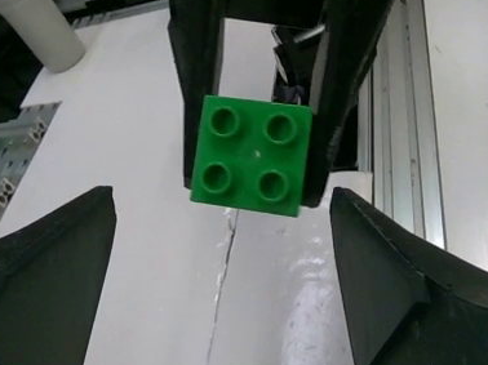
<question>Current distance from fingertips to the green lego located at (x=251, y=154)?</question>
<answer>roughly 1.5 cm</answer>
